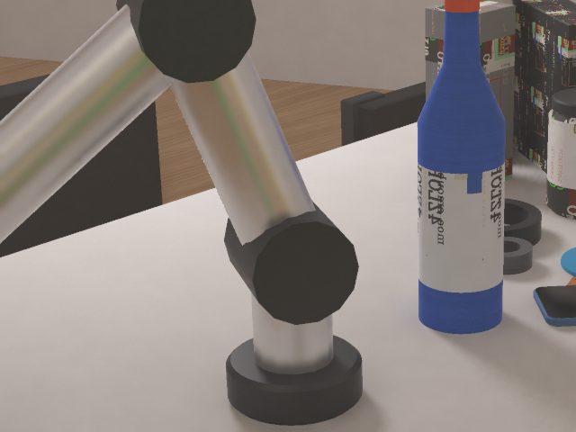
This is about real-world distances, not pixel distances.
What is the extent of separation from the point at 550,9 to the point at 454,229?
502mm

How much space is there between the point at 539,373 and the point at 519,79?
2.027ft

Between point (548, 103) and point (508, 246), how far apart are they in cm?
28.1

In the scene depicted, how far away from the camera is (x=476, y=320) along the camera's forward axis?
4.109 feet

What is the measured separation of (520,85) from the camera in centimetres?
171.3

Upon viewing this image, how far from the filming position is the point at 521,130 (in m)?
1.73

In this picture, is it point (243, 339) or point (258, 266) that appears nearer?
point (258, 266)

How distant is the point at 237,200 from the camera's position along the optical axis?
1063 millimetres

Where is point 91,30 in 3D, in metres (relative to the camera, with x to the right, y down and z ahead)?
(-0.683, -0.645, 4.909)

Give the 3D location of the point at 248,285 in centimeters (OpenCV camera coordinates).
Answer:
(-3.0, 5.4, 109.1)

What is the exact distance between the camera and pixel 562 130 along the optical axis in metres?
1.49

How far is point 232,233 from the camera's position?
1123 mm

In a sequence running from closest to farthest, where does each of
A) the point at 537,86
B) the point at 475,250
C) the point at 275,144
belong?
1. the point at 275,144
2. the point at 475,250
3. the point at 537,86

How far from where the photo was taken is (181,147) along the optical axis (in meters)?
3.99

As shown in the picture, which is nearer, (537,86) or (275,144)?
(275,144)

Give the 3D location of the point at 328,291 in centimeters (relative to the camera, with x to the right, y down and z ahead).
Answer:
(3.1, 5.8, 108.3)

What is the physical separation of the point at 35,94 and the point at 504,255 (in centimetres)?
54.7

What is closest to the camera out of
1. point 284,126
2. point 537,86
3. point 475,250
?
point 475,250

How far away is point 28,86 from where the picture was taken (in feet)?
9.86

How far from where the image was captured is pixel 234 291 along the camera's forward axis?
1366mm

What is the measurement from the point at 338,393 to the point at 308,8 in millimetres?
3501

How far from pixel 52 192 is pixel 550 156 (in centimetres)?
66.3

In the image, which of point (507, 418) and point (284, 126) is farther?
point (284, 126)
